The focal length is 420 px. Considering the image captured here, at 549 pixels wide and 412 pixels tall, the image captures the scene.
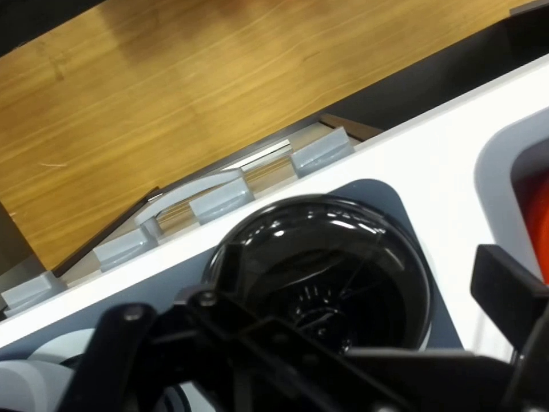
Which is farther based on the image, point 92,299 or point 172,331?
point 92,299

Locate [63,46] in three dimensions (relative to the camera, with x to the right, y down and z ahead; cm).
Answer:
(-32.7, -24.7, 66.0)

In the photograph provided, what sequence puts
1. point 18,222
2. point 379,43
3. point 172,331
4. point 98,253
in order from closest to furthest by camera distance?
point 172,331 → point 98,253 → point 379,43 → point 18,222

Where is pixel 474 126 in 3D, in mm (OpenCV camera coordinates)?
(93, -37, 193)

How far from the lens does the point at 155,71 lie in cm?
66.6

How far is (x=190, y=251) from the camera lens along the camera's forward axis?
0.682 feet

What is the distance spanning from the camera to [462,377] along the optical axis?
0.288ft

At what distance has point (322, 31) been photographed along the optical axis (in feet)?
2.113

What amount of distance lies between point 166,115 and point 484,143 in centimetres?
57.0

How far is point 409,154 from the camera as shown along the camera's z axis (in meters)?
0.198

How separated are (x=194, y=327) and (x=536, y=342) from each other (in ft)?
0.264

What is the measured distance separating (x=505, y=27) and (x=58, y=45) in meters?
0.654

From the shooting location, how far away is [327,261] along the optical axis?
20.2cm

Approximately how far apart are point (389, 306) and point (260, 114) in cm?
51.3

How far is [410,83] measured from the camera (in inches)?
23.23

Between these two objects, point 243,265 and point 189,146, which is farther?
point 189,146

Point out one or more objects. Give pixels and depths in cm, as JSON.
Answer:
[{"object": "pot", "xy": [3, 380], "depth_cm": 20.1}]

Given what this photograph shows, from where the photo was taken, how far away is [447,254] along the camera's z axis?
0.708 ft
